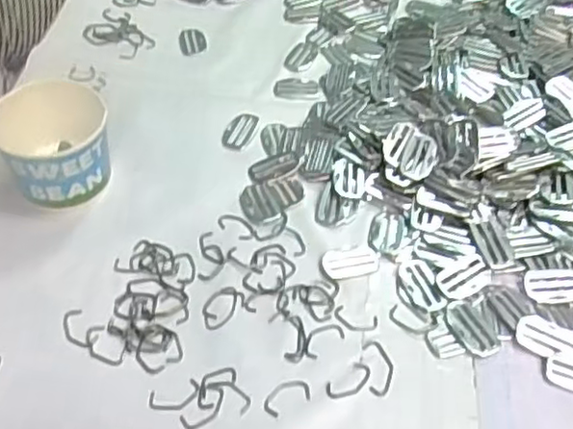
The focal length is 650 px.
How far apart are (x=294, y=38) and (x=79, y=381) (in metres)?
0.442

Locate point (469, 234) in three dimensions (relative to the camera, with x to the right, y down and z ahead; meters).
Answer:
(0.150, 0.016, 0.542)

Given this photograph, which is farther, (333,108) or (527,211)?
(333,108)

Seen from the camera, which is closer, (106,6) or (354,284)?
(354,284)

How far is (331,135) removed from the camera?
0.618 meters

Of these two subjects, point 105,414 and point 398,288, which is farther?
point 398,288

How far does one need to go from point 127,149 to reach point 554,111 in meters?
0.397

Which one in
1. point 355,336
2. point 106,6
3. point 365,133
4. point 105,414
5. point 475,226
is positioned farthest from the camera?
point 106,6

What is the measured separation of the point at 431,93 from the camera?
64.3 cm

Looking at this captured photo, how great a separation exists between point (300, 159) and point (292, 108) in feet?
0.248

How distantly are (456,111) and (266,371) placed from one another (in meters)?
0.311

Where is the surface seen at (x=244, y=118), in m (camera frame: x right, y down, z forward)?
(-0.042, -0.095, 0.644)

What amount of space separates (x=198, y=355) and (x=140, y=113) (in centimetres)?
27.4

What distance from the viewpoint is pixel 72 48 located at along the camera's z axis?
0.703 meters

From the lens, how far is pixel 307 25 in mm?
745

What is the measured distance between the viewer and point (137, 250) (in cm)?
53.2

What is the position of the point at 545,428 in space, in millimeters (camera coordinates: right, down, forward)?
(175, 145, 448)

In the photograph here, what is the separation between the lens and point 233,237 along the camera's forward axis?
54.6cm

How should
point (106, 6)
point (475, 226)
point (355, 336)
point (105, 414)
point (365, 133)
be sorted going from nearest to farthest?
point (105, 414) < point (355, 336) < point (475, 226) < point (365, 133) < point (106, 6)

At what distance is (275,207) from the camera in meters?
0.568

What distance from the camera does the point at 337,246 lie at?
54.3cm

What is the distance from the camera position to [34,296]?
0.502 meters

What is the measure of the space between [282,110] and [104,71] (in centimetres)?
19.5
